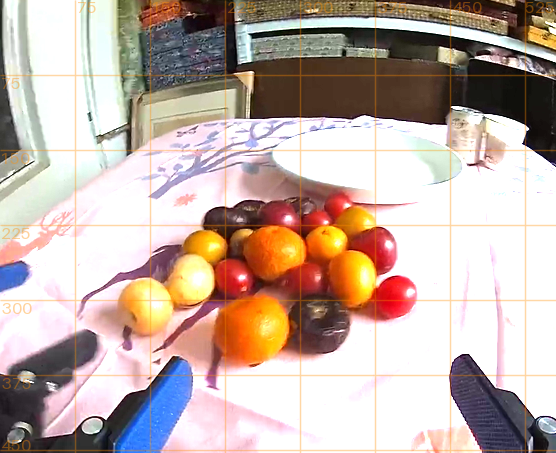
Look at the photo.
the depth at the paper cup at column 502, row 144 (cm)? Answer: ~39.5 cm
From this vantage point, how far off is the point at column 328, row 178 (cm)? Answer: ~40.6 cm
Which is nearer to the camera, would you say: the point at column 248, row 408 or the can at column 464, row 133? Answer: the point at column 248, row 408
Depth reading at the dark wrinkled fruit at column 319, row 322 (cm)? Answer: ~18.6 cm
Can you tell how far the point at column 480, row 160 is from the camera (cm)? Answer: ~44.7 cm
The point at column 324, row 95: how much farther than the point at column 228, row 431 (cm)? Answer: ~108.1 cm
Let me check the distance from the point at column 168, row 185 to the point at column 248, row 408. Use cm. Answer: ~37.7 cm
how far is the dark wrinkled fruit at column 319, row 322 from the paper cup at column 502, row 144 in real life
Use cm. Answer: ~42.7 cm
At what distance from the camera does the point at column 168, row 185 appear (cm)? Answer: ~46.2 cm
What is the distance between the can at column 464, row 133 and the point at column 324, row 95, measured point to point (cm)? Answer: ~89.1 cm
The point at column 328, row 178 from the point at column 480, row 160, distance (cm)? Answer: ~27.6 cm
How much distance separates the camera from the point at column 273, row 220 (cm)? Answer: ~27.8 cm
